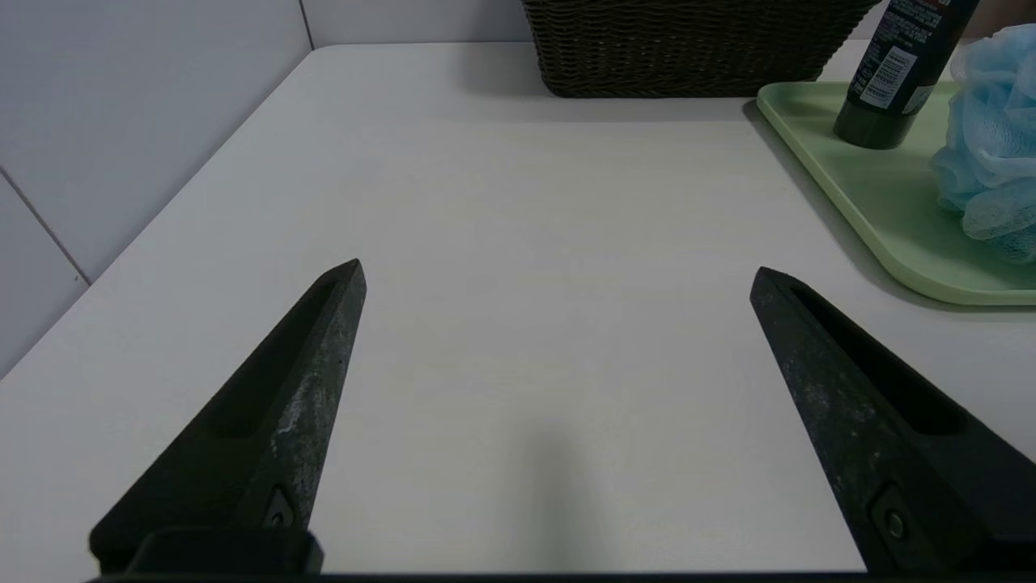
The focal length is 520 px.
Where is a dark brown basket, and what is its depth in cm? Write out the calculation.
Location: (620, 47)
Edges: (537, 48), (837, 48)
Apparent span = 837 - 537 = 300 px
Physical span ≈ 23.8 cm
Distance from the camera = focal length · physical span / apparent span = 520 · 23.8 / 300 = 41.3 cm
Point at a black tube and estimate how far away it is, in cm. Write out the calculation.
Location: (923, 25)
Edges: (868, 47), (935, 82)
Apparent span = √((935 - 868)² + (82 - 47)²) = 76 px
Physical span ≈ 4.9 cm
Distance from the camera = focal length · physical span / apparent span = 520 · 4.9 / 76 = 33.5 cm
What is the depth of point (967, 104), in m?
0.27
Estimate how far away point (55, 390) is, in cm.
22.9
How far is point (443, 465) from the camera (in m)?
0.20
